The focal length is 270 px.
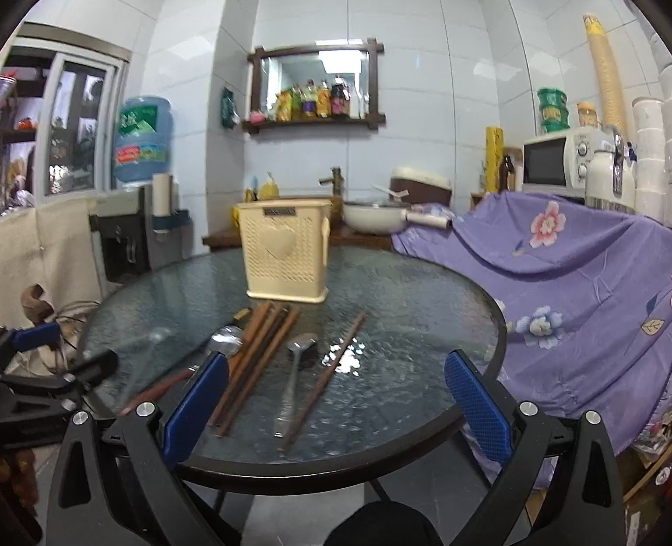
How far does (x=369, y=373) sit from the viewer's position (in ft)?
0.855

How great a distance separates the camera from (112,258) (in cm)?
90.4

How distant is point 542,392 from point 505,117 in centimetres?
138.6

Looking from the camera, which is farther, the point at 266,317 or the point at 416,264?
the point at 416,264

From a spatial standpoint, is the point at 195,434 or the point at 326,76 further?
the point at 326,76

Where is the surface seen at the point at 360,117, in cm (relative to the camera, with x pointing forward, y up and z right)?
(120.4, 79.2, 12.7)

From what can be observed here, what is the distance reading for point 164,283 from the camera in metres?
0.505

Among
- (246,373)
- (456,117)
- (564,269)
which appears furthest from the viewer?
(456,117)

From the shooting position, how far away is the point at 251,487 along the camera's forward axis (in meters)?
0.136

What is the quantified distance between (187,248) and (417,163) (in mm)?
1245

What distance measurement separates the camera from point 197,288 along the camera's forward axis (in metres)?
0.481

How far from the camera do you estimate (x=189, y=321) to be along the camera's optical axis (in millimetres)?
352

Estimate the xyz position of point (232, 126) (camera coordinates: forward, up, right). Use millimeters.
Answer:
(1113, 718, -506)

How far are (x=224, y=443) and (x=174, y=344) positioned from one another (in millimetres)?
180

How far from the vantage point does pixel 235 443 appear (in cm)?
16.5

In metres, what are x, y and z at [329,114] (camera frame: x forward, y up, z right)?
(1.199, 0.801, -0.033)

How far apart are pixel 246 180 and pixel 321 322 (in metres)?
1.298

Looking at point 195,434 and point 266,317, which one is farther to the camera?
point 266,317

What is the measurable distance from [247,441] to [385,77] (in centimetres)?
160.3

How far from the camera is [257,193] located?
4.632 feet

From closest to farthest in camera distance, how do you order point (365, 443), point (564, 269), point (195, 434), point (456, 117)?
point (195, 434), point (365, 443), point (564, 269), point (456, 117)

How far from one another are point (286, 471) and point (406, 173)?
3.946 ft

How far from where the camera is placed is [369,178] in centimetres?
135.9
